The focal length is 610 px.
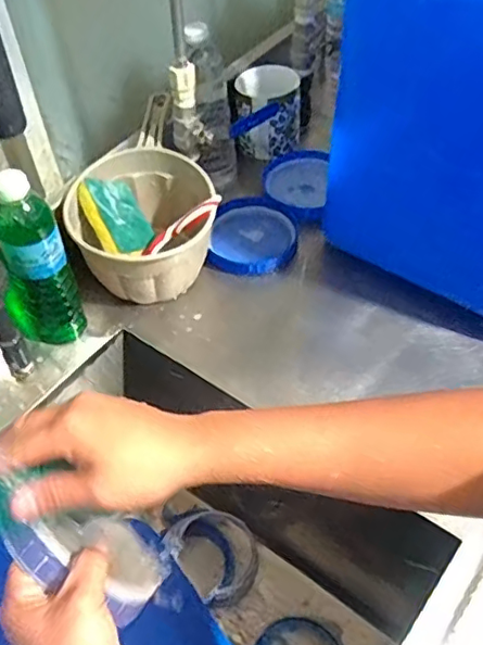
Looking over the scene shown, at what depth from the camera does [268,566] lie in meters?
0.867

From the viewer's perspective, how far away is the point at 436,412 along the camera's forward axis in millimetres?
377

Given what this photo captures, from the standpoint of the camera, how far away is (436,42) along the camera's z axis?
529 millimetres

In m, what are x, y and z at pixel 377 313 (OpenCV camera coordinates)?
(0.156, -0.009, 0.716)

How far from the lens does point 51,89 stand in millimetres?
763

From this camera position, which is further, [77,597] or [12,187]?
[12,187]

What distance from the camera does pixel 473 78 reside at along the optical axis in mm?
525

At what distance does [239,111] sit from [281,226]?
18.3 cm

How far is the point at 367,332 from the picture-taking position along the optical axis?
27.69 inches

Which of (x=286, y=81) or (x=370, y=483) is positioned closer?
(x=370, y=483)

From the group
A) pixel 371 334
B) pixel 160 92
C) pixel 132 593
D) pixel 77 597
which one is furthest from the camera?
pixel 160 92

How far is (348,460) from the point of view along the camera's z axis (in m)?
0.370

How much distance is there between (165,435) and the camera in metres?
0.380

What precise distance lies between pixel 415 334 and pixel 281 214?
233 millimetres

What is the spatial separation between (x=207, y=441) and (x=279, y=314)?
35.9cm

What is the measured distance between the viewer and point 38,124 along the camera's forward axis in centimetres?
75.3

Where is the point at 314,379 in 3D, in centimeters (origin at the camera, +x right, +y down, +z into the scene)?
(8.0, 6.4, 68.3)

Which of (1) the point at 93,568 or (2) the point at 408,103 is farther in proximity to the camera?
(2) the point at 408,103

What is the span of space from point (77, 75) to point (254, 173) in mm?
271

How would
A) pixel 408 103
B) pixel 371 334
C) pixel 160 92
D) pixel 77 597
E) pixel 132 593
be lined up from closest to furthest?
1. pixel 77 597
2. pixel 132 593
3. pixel 408 103
4. pixel 371 334
5. pixel 160 92

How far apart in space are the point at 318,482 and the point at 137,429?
0.384ft

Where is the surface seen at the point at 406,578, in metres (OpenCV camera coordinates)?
(0.209, 0.324, 0.768)

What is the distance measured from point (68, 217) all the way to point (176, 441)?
15.45 inches
